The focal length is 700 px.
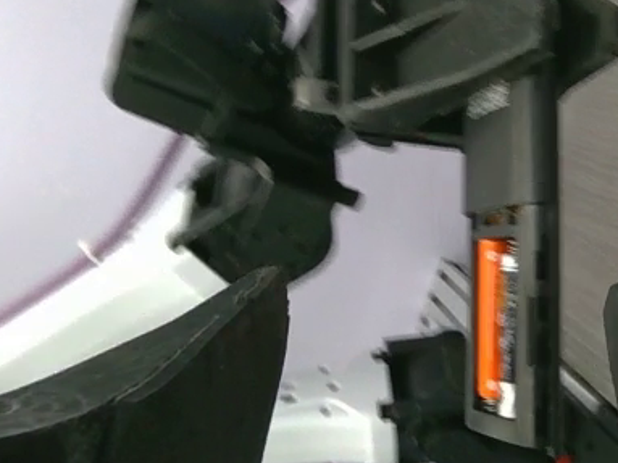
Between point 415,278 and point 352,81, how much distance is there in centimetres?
60.3

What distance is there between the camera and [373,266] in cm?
79.0

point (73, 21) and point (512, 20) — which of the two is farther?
point (73, 21)

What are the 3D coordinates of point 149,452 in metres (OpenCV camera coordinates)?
(-0.019, 0.027, 0.091)

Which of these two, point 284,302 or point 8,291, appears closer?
point 284,302

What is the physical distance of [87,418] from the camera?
0.080 m

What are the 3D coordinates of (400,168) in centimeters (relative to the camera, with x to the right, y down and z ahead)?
(10.1, -6.8, 75.5)

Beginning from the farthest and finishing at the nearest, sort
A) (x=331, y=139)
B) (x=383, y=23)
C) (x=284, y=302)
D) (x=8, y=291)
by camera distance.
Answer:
(x=8, y=291), (x=331, y=139), (x=383, y=23), (x=284, y=302)

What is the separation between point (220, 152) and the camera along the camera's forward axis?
0.339m

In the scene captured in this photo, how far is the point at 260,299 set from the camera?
0.446ft

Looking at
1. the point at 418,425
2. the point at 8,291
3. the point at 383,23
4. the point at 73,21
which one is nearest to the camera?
the point at 383,23

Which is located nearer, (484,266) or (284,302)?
(284,302)

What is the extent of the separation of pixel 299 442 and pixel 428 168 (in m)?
0.386

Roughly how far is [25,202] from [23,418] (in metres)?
0.677

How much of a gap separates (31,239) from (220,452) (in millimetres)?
655

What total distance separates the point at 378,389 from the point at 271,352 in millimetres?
336

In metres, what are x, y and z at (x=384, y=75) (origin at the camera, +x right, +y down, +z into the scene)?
(0.024, -0.049, 0.218)

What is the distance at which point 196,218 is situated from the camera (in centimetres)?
36.3

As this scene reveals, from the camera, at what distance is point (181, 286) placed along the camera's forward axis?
0.367m

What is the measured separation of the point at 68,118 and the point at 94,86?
3.8cm

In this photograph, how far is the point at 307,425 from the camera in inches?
17.92

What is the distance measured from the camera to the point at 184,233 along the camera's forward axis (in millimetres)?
357

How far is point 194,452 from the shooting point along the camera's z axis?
0.105 meters
